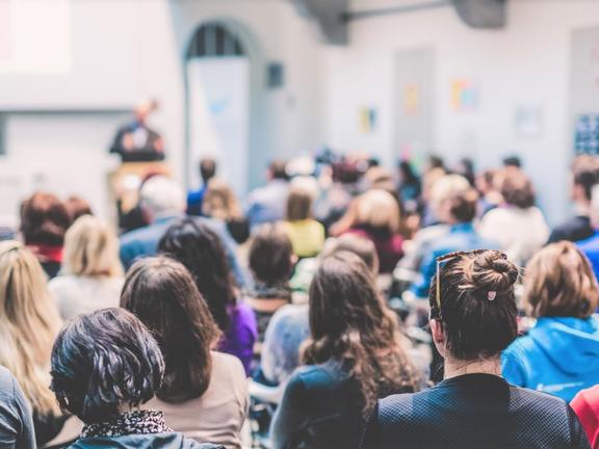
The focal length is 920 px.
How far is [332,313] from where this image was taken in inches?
112

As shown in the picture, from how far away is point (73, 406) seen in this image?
5.88 feet

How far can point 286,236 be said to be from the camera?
13.7 ft

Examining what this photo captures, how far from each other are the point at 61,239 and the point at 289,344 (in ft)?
6.19

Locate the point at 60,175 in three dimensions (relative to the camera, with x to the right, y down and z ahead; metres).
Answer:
(-2.99, -0.62, 11.52)

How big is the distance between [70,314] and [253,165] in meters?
9.61

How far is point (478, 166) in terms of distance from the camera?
34.5 feet

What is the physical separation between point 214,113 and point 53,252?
774 cm

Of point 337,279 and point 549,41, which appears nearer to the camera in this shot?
point 337,279

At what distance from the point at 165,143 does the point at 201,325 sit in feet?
32.5

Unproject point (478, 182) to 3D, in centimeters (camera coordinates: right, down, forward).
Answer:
(157, -37, 803)

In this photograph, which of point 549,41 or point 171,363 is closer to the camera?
point 171,363

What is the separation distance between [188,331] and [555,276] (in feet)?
4.10

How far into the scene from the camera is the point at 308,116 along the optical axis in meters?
13.0

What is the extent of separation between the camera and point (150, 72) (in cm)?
1200

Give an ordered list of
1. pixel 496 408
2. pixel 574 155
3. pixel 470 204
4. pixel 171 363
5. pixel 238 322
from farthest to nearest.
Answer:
pixel 574 155 > pixel 470 204 > pixel 238 322 > pixel 171 363 > pixel 496 408

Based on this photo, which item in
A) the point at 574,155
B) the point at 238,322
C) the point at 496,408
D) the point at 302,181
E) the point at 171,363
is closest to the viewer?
the point at 496,408

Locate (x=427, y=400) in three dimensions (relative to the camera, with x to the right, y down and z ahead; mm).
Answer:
(262, 360, 1877)

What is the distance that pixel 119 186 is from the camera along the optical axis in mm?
8867

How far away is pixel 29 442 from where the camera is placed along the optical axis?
211 centimetres

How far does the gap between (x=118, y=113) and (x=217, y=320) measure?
8486mm

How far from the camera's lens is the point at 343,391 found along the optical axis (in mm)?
2764

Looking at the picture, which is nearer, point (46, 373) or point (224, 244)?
point (46, 373)
